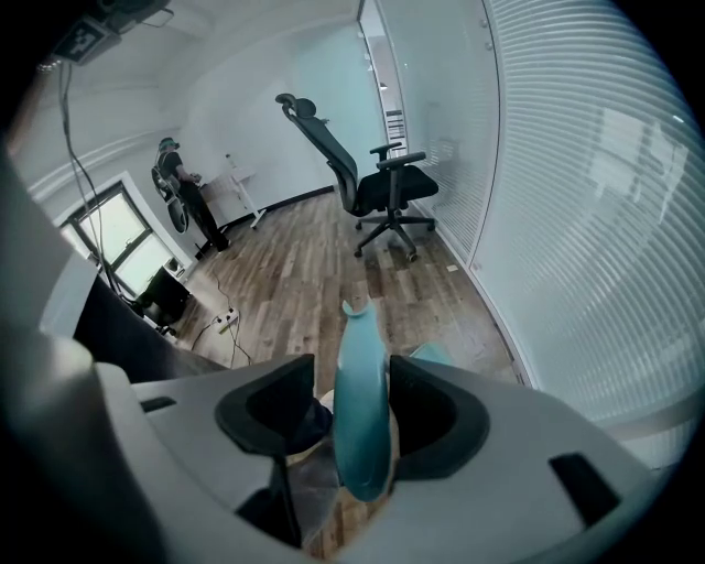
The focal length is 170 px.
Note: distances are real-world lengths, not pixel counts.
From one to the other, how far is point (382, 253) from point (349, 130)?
1.913 m

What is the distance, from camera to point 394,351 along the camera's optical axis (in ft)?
2.369

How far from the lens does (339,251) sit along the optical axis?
1.356 metres

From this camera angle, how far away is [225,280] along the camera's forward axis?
1.502 m

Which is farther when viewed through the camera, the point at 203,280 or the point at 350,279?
the point at 203,280

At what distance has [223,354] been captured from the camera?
2.971 ft

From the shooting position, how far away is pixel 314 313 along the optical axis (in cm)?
99.7

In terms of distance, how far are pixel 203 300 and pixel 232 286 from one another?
1.413 feet

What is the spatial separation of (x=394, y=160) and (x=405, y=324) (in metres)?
0.810

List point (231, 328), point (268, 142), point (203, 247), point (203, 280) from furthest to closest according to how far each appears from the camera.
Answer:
point (203, 247) > point (268, 142) > point (203, 280) > point (231, 328)

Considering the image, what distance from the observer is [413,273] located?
3.310ft

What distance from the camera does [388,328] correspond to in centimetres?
81.1

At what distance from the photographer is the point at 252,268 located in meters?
1.521

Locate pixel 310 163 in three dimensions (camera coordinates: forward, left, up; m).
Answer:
(2.149, 0.628, 1.699)

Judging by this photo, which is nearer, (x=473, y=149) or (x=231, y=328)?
(x=473, y=149)

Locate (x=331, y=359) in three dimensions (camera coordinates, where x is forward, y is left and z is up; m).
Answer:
(0.780, 0.106, -0.416)

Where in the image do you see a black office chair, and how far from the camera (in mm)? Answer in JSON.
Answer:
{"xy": [381, 186], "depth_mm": 927}

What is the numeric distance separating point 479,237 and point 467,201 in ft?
0.711
